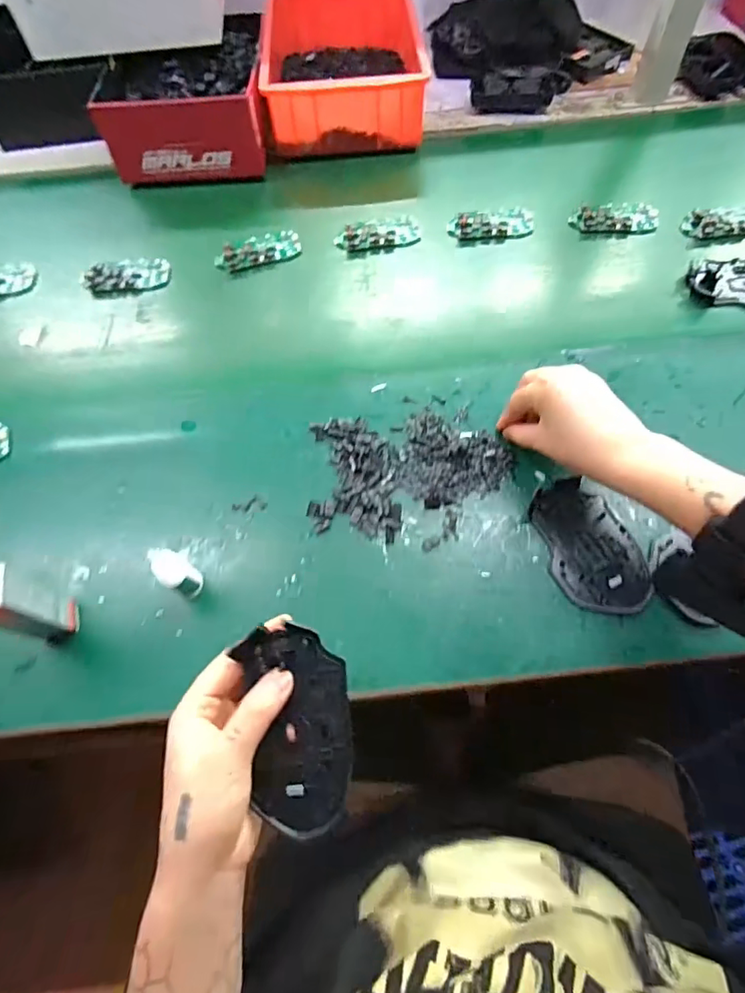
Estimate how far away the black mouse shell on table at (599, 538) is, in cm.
42.7
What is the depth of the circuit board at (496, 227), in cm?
61.4
